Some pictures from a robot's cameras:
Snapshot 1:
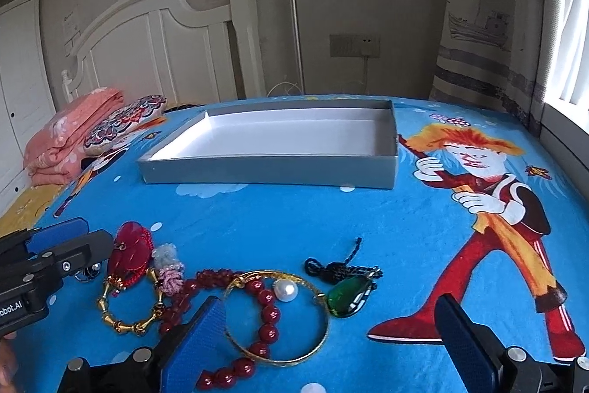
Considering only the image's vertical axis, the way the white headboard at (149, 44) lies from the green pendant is up.
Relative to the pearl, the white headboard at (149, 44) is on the left in the image.
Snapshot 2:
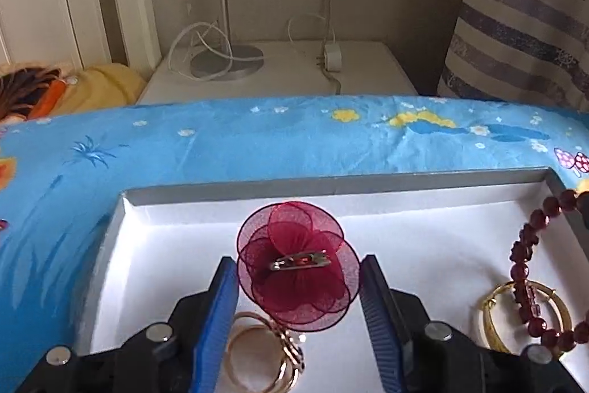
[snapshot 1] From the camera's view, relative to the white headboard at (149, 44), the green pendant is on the right.
